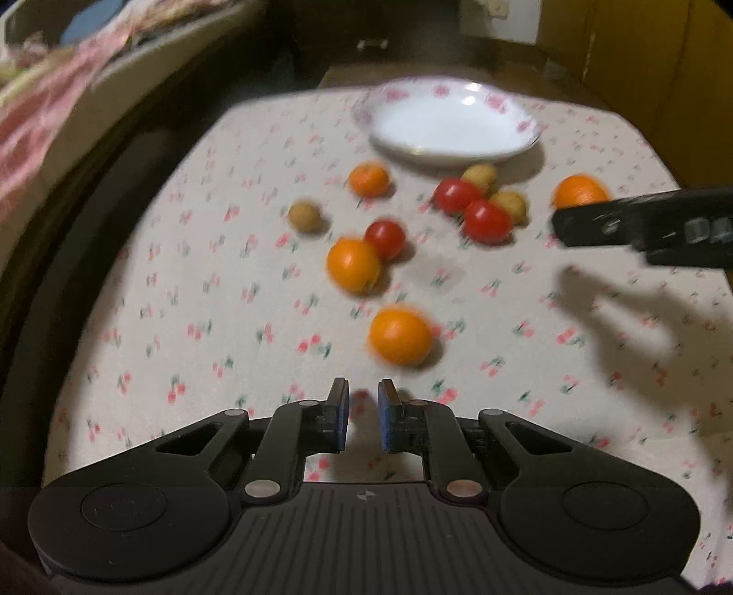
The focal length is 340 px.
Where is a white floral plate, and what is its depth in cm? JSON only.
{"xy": [431, 121], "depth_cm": 32.4}
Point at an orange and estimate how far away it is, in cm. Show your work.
Location: (401, 338)
Edge pixels: (370, 325), (431, 347)
Size in pixels = √((431 - 370)² + (347 - 325)²) = 65 px
Real size ≈ 3.4 cm
Distance = focal length × real size / size in pixels = 340 × 3.4 / 65 = 17.8 cm
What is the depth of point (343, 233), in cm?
24.8
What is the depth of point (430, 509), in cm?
5.3
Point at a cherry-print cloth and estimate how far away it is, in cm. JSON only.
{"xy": [220, 308], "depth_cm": 21.9}
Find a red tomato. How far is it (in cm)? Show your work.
Location: (385, 234)
Edge pixels: (373, 222), (399, 253)
Size in pixels = √((399 - 373)² + (253 - 222)²) = 40 px
Real size ≈ 2.6 cm
Distance = focal length × real size / size in pixels = 340 × 2.6 / 40 = 22.1 cm
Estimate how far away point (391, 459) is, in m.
0.164
